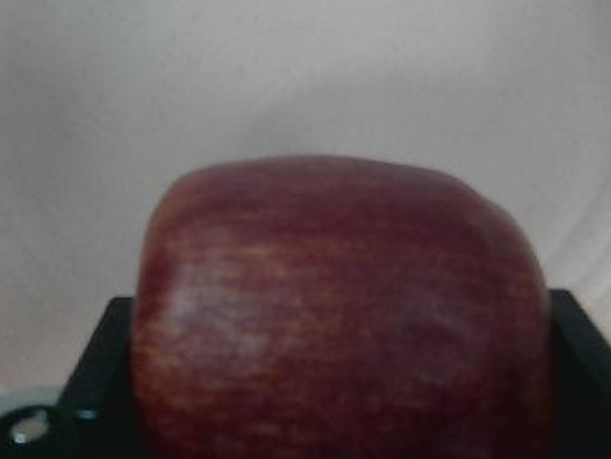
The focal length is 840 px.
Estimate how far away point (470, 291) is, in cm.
11.9
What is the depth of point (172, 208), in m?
0.131
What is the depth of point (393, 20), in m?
0.189
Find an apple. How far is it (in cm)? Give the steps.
Location: (343, 361)
Endpoints: (131, 361), (550, 361)
Apparent size = 550 - 131 = 419 px
True size ≈ 6.0 cm
Depth = focal length × true size / apparent size = 840 × 6.0 / 419 = 12.0 cm
